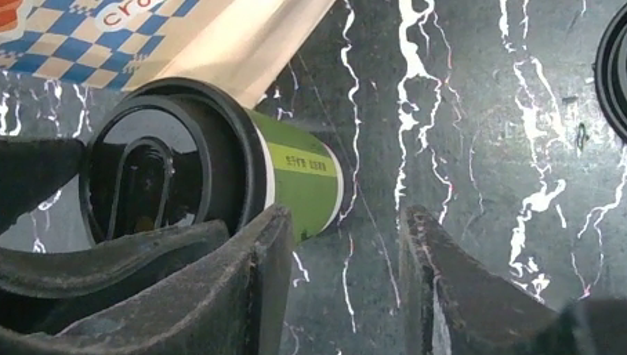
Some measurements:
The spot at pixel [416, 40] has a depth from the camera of 0.319 m.
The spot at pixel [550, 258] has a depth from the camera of 0.285 m.
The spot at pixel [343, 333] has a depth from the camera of 0.335 m.
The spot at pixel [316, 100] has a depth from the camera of 0.346 m.
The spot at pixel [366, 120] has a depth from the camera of 0.331 m.
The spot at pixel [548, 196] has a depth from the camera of 0.286 m.
